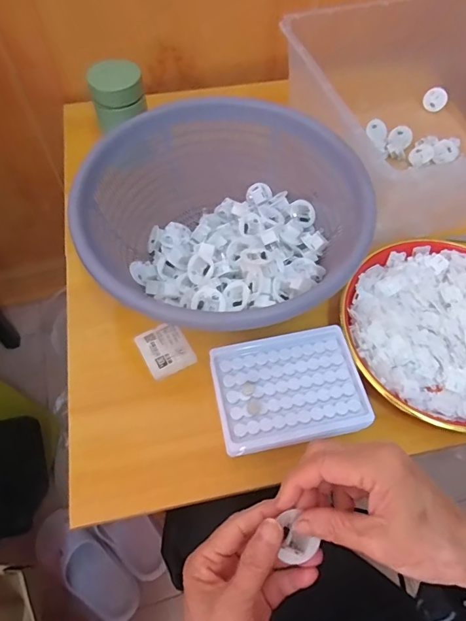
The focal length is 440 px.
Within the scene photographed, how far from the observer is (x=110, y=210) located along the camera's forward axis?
48.7 cm

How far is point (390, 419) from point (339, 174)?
10.23 inches

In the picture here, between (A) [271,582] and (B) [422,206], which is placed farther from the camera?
(B) [422,206]

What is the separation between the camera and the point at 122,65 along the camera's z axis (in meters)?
0.523

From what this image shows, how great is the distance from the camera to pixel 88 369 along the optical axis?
0.453 m

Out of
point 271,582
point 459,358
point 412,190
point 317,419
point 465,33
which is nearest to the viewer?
point 271,582

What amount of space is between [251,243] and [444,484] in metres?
0.700

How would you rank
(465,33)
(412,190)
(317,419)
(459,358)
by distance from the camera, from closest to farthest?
(317,419), (459,358), (412,190), (465,33)

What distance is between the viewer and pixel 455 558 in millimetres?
244

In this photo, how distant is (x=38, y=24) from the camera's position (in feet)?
1.913

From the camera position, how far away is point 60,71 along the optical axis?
64.1cm

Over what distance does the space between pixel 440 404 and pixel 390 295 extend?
0.123 metres

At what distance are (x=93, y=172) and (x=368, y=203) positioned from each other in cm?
27.1

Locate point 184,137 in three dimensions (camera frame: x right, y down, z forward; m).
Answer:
(-0.056, -0.200, 0.511)

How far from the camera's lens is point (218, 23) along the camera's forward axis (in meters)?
0.646

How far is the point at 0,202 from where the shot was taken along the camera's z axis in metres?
0.905

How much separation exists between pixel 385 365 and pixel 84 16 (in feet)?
1.943

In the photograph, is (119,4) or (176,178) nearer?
(176,178)

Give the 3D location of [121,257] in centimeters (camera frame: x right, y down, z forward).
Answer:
(-12.2, -5.8, 48.4)

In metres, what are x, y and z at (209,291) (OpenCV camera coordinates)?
(-0.022, -0.019, 0.423)

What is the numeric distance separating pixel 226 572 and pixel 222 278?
254 millimetres

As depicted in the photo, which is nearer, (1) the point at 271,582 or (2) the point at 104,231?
(1) the point at 271,582

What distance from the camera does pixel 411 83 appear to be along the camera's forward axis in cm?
66.4
